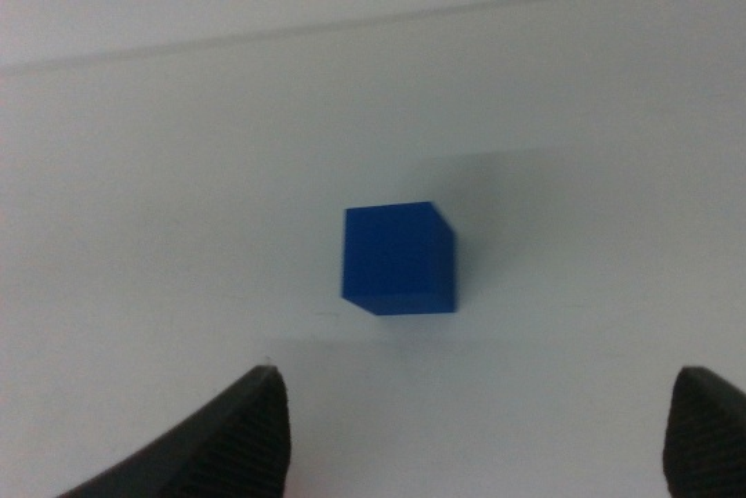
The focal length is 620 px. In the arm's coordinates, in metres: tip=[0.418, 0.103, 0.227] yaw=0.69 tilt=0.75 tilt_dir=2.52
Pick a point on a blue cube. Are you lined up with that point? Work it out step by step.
Blue cube: at (398, 259)
Spot straight below the gripper: (556, 467)
Offset right in the image ≈ -0.071 m
Offset up in the image ≈ 0.100 m
Image right, in the arm's axes = (cos(yaw), sin(yaw)) = (cos(0.69), sin(0.69)) = (0.771, 0.637)
Image up, in the arm's axes = (-sin(yaw), cos(yaw)) = (-0.637, 0.771)
Move = offset right × image right + offset up × image up = -0.071 × (0.771, 0.637) + 0.100 × (-0.637, 0.771) = (-0.118, 0.032) m
Target = tip + move = (0.418, 0.103) + (-0.118, 0.032) = (0.300, 0.135) m
Length of the move = √((-0.118)² + 0.032²) = 0.122 m
Lined up (within 0.02 m)? 0.122 ≥ 0.02, so no
